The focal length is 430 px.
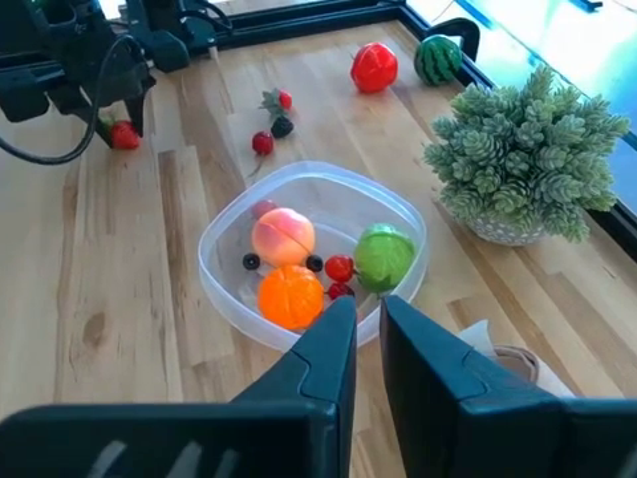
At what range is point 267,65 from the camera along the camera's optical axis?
0.687 m

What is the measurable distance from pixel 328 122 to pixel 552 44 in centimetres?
275.1

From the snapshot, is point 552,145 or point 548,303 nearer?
point 552,145

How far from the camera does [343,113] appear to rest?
1.947 feet

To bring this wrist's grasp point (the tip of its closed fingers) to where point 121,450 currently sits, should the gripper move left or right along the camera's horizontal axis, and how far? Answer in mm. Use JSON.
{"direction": "left", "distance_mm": 30}

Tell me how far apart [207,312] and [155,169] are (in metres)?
0.222

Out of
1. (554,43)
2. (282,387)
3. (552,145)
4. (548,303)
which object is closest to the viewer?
(282,387)

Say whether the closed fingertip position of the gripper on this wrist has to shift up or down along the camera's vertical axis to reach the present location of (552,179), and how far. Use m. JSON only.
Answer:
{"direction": "up", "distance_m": 0.064}

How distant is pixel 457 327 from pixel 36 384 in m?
0.349

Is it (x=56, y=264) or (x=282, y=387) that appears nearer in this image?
(x=282, y=387)

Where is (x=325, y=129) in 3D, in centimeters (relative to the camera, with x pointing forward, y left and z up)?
(57.0, -1.0, 14.4)

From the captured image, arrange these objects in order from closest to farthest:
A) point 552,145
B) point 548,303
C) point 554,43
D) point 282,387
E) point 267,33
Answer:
1. point 282,387
2. point 552,145
3. point 548,303
4. point 267,33
5. point 554,43

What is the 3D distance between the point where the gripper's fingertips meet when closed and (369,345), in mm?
260

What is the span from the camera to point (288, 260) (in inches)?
15.54

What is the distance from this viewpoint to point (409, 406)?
3.14 inches

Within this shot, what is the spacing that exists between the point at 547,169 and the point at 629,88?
2679 mm

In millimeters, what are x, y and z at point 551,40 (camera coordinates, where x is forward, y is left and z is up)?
(2693, -1480, 1260)

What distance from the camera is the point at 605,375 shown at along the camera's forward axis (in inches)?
13.32

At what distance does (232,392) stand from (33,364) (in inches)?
6.72

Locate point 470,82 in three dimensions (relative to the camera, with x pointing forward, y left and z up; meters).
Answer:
(0.617, -0.219, 0.225)

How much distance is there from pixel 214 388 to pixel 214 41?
574 mm

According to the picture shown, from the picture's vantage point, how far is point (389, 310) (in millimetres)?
96

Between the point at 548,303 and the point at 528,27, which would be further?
the point at 528,27

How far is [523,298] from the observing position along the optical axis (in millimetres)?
390

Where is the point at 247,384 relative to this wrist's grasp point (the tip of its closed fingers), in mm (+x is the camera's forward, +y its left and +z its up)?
(231, 69, -95)

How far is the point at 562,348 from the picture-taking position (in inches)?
13.99

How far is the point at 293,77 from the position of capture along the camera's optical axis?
2.167 feet
